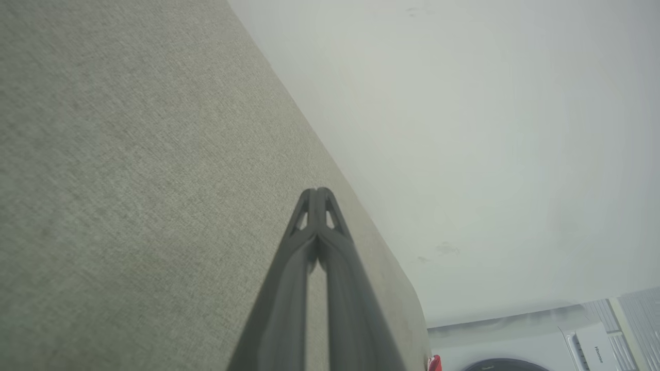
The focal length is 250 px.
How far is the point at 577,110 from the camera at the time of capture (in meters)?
0.570

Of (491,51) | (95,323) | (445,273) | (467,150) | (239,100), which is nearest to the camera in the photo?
(95,323)

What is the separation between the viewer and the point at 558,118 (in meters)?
0.586

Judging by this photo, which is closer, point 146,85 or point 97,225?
point 97,225

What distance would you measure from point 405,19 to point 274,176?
45.9 cm

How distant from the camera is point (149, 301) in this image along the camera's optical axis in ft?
0.462

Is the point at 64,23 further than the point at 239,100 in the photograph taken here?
No

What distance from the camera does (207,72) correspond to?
240 millimetres

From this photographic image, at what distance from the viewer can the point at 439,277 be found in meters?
0.974

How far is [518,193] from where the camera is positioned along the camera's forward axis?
71.7 centimetres

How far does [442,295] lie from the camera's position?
3.409 feet

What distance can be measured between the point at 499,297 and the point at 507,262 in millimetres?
226

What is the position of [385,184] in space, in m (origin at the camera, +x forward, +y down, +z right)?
(0.752, 0.019, 0.167)

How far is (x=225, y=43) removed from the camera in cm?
28.6

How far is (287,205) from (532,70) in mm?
619

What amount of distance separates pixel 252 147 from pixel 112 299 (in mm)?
166

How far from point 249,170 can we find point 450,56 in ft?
1.712

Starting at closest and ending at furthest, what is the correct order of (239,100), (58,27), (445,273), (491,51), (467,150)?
(58,27), (239,100), (491,51), (467,150), (445,273)

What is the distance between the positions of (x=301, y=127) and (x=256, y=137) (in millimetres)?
117

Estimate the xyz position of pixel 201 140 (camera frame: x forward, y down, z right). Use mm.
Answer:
(205, -31, -106)

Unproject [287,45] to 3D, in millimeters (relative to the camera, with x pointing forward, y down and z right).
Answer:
(566, -301, -95)

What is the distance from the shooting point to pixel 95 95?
14.8cm

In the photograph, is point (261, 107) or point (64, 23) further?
point (261, 107)
